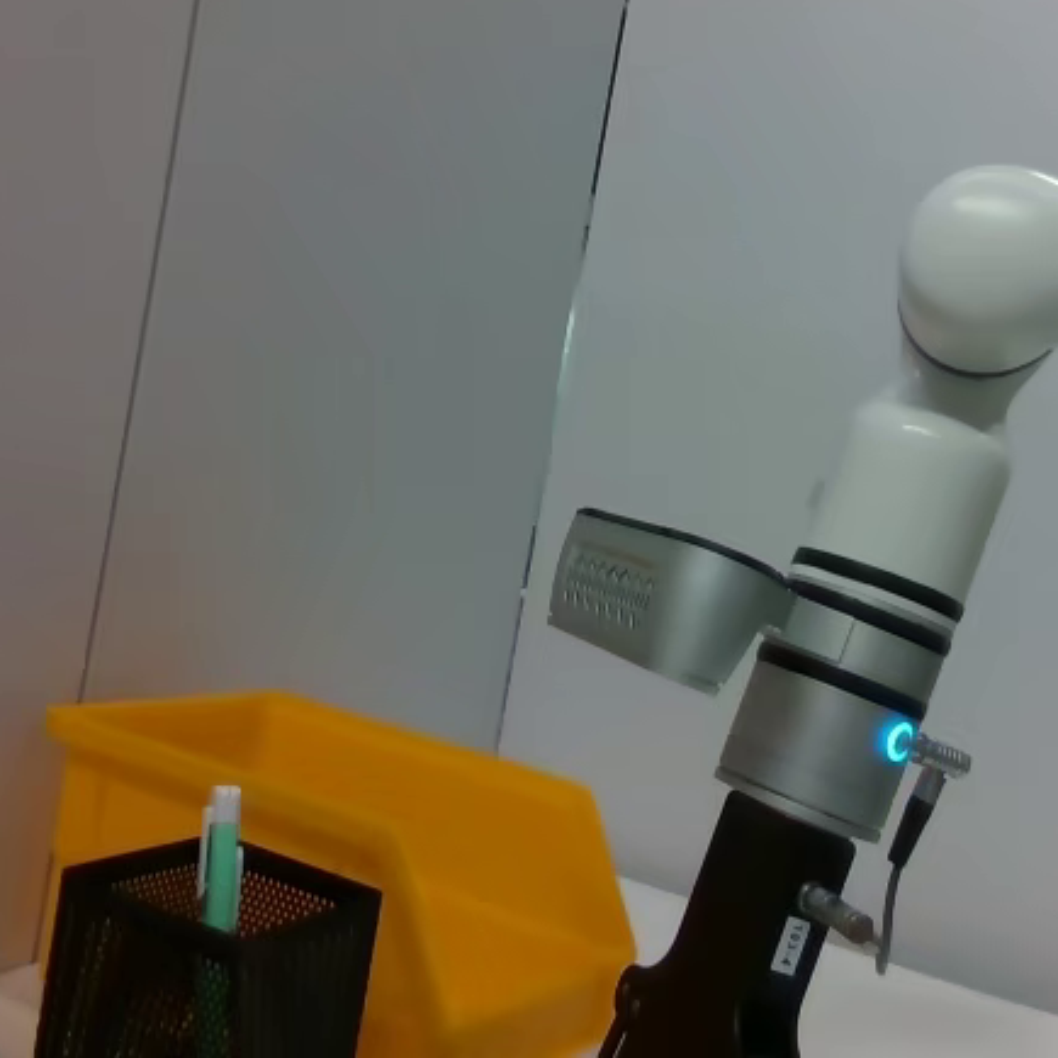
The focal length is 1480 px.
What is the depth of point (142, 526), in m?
0.667
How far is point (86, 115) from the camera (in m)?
0.598
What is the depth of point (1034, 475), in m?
0.893
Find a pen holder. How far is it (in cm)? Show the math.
Pixel: (144, 983)
Edge pixels: (52, 948), (373, 948)
Size in pixels = 373 - 52 = 321 px
True size ≈ 9.7 cm
Depth = focal length × true size / size in pixels = 1480 × 9.7 / 321 = 44.7 cm
